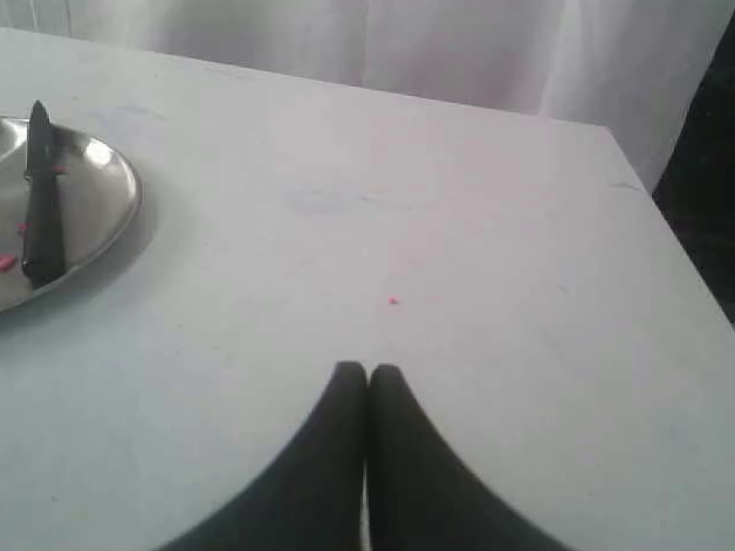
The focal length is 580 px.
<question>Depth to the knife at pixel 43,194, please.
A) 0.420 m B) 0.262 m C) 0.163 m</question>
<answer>A</answer>
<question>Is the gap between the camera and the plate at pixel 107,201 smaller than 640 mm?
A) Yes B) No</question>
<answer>A</answer>
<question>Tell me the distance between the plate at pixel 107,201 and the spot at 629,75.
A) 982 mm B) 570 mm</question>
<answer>B</answer>
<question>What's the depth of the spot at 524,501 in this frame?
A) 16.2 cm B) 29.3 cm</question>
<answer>B</answer>
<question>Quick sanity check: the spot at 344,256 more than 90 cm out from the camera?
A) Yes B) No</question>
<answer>B</answer>
